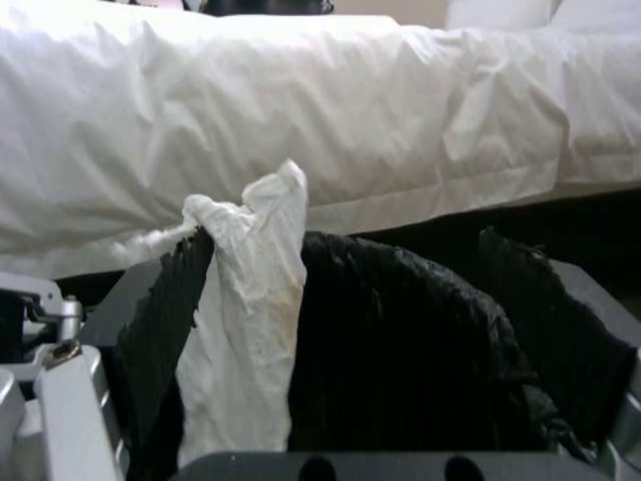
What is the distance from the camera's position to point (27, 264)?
0.381 metres

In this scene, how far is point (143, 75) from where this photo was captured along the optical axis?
35.7 cm

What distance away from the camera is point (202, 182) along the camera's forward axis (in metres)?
0.402

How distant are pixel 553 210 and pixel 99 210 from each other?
762mm

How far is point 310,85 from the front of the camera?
0.415 m

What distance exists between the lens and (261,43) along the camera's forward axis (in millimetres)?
390

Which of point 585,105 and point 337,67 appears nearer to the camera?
point 337,67

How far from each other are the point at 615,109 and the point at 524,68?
0.207 meters

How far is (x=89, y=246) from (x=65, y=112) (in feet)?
0.398

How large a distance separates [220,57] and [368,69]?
0.642 ft

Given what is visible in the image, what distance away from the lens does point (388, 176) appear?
471mm

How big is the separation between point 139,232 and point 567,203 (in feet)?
2.461

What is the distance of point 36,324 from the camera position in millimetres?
168

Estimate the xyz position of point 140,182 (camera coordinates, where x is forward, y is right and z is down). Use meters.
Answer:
(0.379, -0.213, -0.052)

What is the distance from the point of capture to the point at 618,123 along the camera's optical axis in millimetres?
575

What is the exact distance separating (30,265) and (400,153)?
48.0 centimetres

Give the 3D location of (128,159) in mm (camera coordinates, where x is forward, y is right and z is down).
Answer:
(368, -220, -70)

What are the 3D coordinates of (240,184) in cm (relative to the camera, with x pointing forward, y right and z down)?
(41.5, -10.5, -5.5)

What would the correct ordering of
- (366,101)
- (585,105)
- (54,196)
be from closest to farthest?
(54,196)
(366,101)
(585,105)

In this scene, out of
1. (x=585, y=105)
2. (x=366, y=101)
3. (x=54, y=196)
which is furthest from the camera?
(x=585, y=105)

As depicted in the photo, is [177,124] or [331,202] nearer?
[177,124]

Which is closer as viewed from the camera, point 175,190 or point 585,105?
point 175,190

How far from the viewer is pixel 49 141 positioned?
0.341 m
